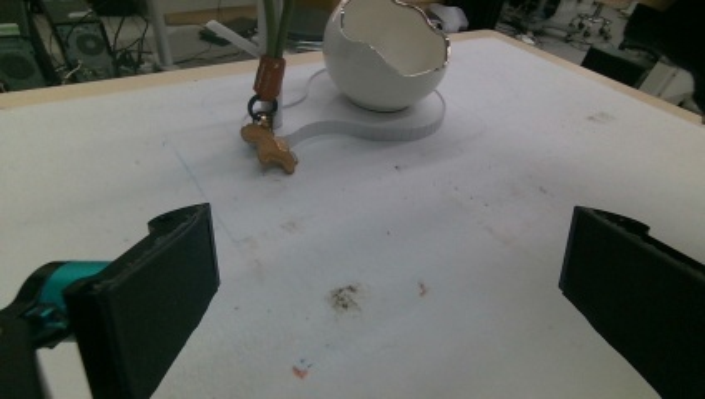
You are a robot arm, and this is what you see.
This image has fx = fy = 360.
Prompt: Locate the brown leather sleeve with one point.
Response: (270, 77)

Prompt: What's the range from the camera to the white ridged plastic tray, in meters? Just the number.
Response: No white ridged plastic tray visible.

Prompt: Report the depth value at point (200, 220). Give it in meters. Just the number.
Response: 0.078

Prompt: So how far is point (383, 107) from the gold-brown charm @ (271, 150), in meters? Just the number.
Response: 0.136

